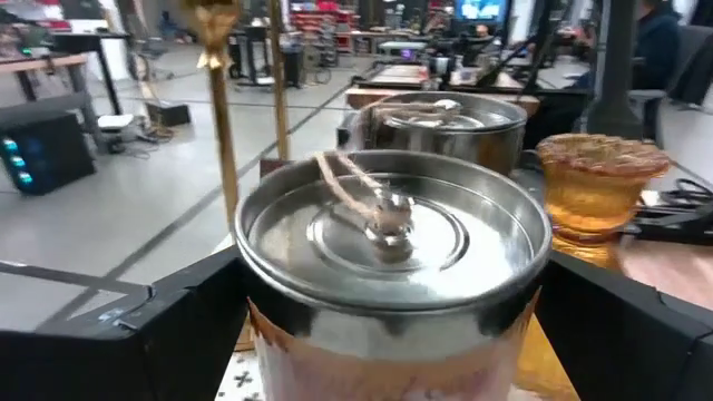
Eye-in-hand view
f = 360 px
move needed by the fingertips to reach the silver tin at (481, 139), gripper frame
a) right 4 centimetres, up 3 centimetres, forward 6 centimetres
b) left 4 centimetres, down 3 centimetres, forward 6 centimetres
c) right 4 centimetres, down 3 centimetres, forward 6 centimetres
d) left 4 centimetres, up 3 centimetres, forward 6 centimetres
a)
